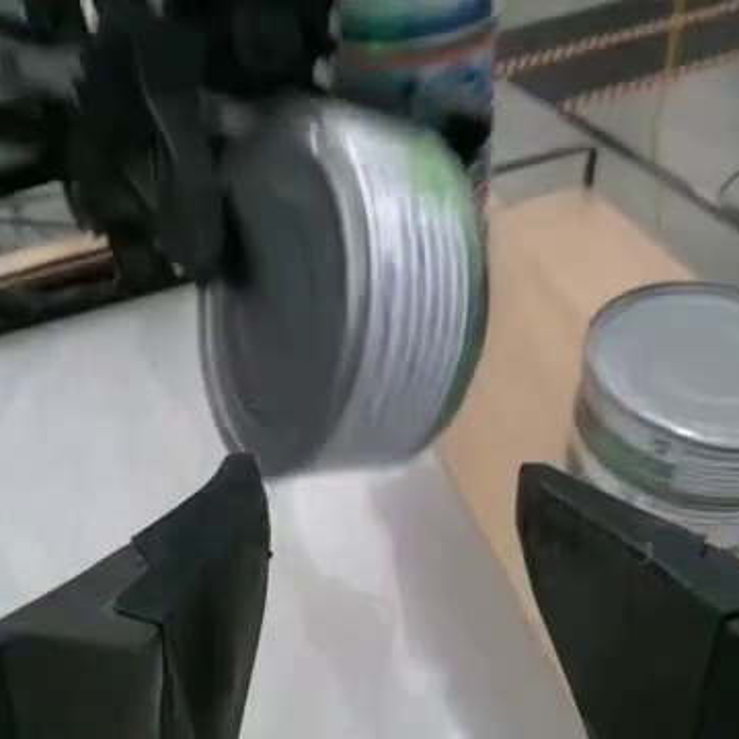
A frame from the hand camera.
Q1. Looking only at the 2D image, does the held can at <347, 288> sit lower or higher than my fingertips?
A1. Higher

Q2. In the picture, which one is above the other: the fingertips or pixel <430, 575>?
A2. The fingertips

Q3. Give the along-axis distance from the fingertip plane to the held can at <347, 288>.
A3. 3.8 cm

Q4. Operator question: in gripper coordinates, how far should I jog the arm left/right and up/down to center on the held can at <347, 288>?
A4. Left by 0.8 cm / up by 2.4 cm

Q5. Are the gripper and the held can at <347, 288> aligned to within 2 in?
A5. Yes

